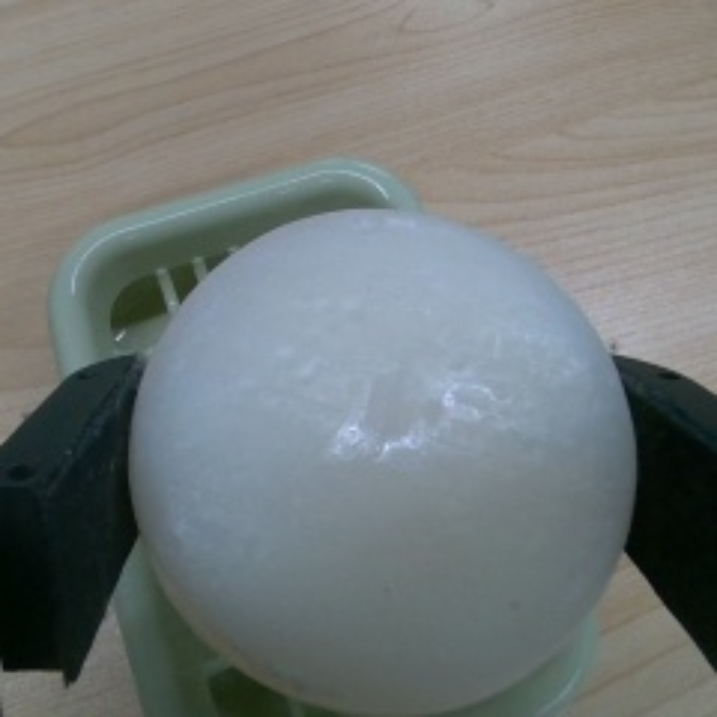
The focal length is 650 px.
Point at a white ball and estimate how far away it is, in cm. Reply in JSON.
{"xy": [383, 428], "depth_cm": 7.0}
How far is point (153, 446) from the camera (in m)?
0.077
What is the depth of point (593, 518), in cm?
7.4
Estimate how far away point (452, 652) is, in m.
0.070
